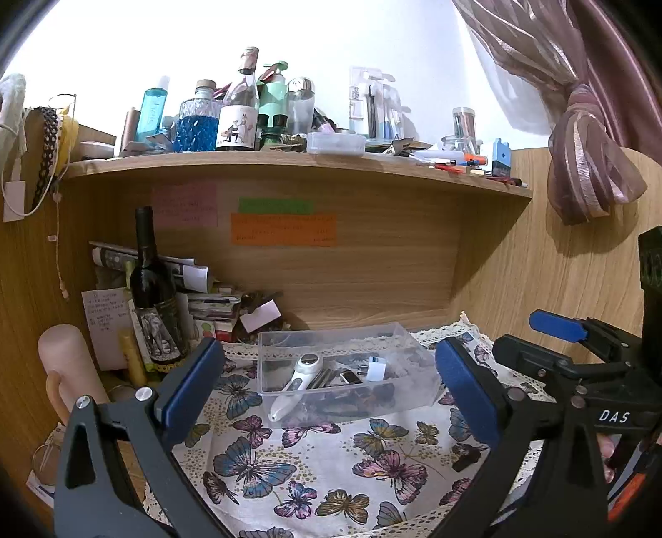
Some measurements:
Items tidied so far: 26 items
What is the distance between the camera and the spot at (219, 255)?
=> ~47.4 centimetres
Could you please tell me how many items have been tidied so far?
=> So far, 26 items have been tidied.
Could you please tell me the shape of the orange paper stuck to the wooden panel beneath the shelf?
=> The orange paper is rectangular.
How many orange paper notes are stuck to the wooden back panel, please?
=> One orange note
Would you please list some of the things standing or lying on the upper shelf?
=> Bottles, a clear plastic container and assorted small items
